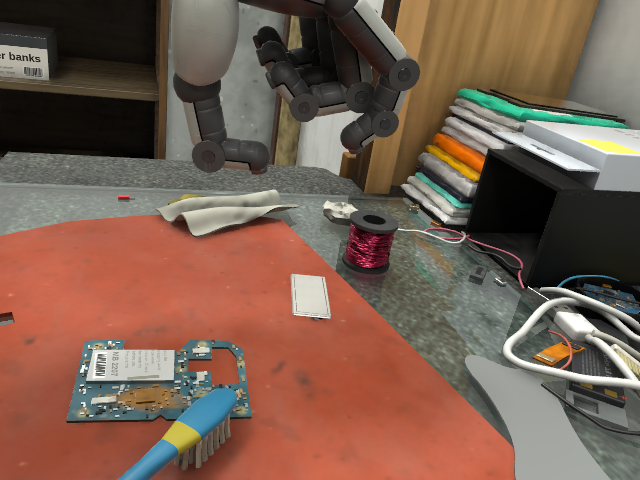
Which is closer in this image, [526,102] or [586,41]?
[526,102]

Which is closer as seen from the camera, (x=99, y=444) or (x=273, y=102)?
(x=99, y=444)

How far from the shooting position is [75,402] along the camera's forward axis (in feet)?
0.60

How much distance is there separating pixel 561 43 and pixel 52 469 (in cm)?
47.9

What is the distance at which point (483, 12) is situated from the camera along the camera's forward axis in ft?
1.40

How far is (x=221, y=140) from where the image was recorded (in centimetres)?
22.3

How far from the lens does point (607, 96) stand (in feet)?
1.46

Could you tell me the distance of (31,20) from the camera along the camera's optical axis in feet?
4.71

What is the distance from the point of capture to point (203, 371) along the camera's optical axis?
0.21 meters

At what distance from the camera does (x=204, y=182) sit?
41.4 cm

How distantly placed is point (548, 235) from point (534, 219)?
9.5 centimetres

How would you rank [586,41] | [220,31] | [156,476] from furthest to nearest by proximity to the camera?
1. [586,41]
2. [220,31]
3. [156,476]

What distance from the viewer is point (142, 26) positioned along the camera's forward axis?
151.6 cm

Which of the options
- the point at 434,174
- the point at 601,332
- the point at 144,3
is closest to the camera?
the point at 601,332

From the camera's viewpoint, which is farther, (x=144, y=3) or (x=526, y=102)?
(x=144, y=3)

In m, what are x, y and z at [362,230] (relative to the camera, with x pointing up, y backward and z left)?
(0.005, -0.299, -0.024)

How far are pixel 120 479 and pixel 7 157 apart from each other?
1.114ft

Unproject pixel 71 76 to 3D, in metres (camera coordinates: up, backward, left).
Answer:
(0.389, -1.271, 0.591)

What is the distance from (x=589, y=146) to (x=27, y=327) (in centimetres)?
30.5

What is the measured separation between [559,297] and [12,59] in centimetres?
123.7

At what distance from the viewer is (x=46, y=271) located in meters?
0.26

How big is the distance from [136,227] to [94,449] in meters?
0.17

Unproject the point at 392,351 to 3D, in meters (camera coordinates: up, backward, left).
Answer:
(-0.050, -0.238, -0.032)
